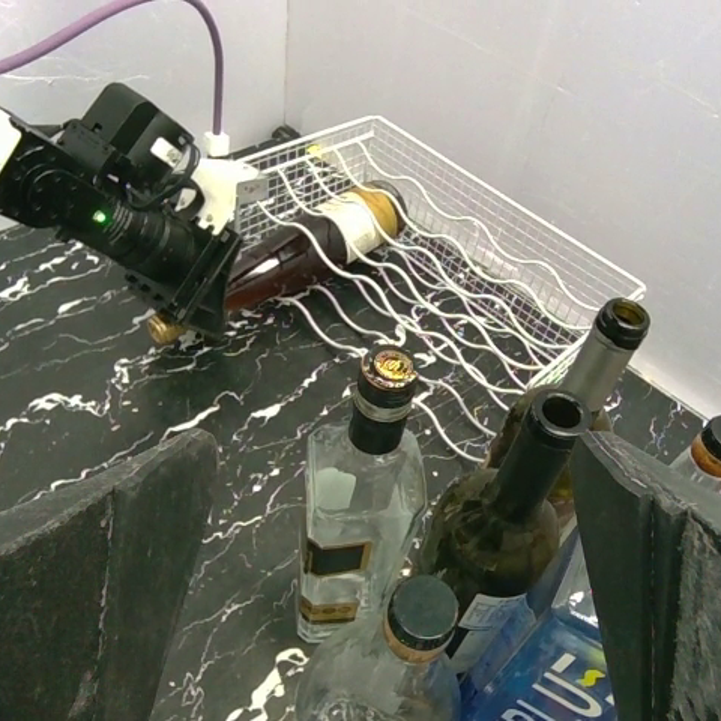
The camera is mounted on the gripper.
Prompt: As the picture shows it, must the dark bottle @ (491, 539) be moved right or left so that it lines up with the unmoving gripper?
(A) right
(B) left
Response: (B)

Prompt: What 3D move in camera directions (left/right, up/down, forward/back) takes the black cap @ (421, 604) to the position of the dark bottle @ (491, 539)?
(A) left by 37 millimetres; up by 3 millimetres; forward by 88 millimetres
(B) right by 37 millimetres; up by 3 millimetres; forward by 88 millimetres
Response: (B)

